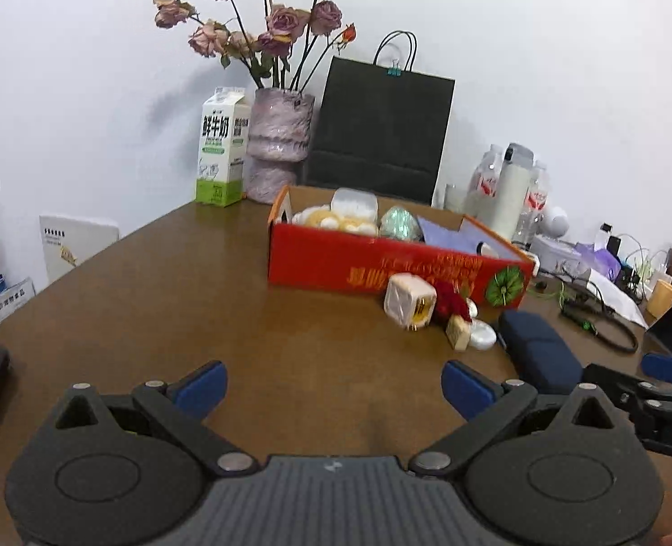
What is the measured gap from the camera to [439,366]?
0.281m

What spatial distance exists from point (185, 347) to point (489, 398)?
229 millimetres

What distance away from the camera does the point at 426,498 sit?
0.155 feet

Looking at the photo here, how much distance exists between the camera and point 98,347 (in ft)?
0.720

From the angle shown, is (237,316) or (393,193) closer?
(237,316)

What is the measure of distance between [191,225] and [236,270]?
17.9 cm

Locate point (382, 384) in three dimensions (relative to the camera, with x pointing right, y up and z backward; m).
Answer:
(0.036, -0.086, -0.249)

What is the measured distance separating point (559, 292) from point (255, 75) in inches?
27.61

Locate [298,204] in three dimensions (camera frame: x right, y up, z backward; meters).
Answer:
(-0.062, 0.114, -0.549)

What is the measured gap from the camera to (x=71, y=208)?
0.840 meters

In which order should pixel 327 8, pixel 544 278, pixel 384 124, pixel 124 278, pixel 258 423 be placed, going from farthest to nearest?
pixel 384 124 > pixel 544 278 > pixel 327 8 > pixel 124 278 > pixel 258 423

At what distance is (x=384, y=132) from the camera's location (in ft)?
2.020

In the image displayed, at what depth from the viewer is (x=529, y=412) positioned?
0.250ft

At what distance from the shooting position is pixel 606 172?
26.41 inches

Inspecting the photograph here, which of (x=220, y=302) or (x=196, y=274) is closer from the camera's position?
(x=220, y=302)

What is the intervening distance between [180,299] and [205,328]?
5.8 centimetres

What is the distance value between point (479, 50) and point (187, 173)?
2.566 ft

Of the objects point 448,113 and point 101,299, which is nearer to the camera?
point 101,299

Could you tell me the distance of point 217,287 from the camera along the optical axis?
344 millimetres

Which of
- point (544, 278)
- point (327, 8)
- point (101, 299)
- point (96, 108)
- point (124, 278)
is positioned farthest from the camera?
point (96, 108)

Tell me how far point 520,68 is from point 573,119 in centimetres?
19.3

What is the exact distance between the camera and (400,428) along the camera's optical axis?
0.209 metres

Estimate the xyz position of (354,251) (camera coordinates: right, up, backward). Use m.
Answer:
(0.019, 0.022, -0.349)
